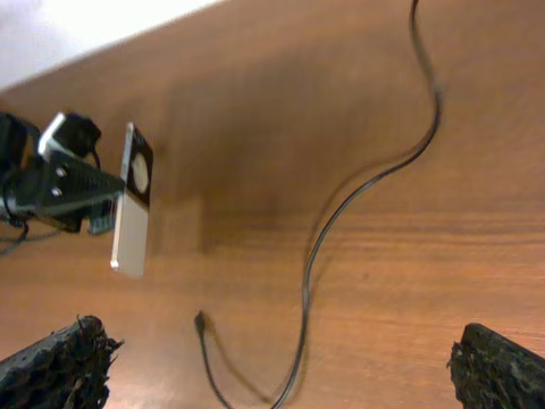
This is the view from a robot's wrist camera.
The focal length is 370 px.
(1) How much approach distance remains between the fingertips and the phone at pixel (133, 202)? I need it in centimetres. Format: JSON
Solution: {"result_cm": 29.6}
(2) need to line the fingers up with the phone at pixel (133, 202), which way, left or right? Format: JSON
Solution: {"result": "left"}
